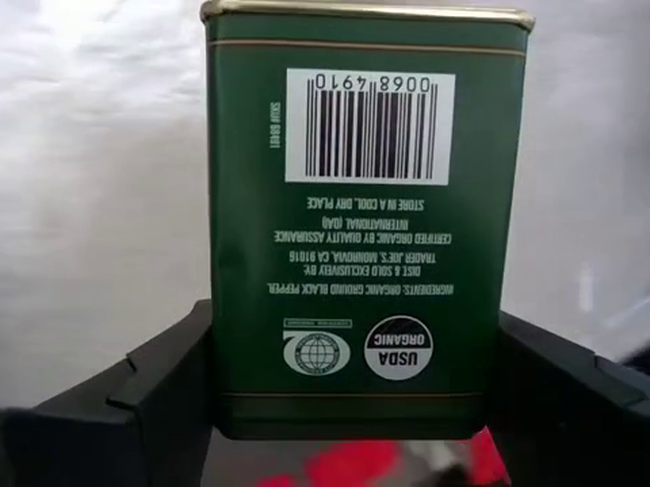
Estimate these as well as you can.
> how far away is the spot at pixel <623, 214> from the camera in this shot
48.7 centimetres.
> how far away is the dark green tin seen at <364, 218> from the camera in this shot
7.5 centimetres.
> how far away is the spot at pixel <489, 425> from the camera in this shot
9.1 centimetres.
